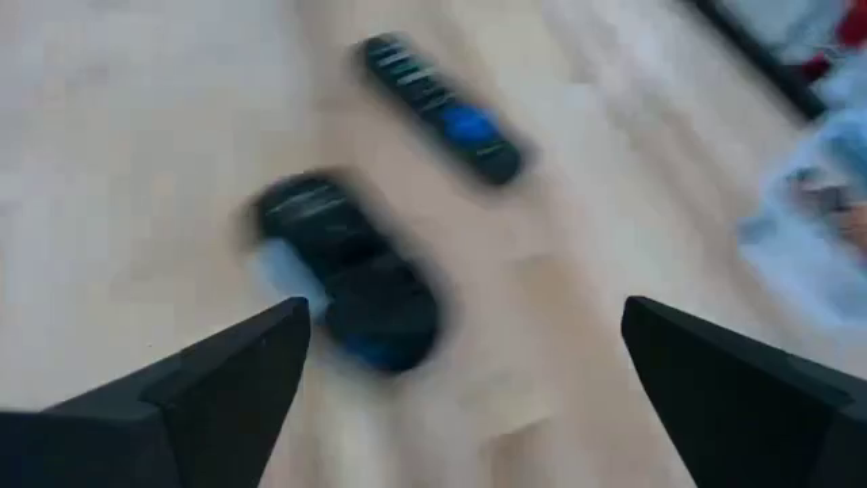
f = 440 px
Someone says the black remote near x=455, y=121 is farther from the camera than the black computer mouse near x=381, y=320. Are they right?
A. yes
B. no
A. yes
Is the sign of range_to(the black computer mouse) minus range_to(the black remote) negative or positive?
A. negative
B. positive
A. negative
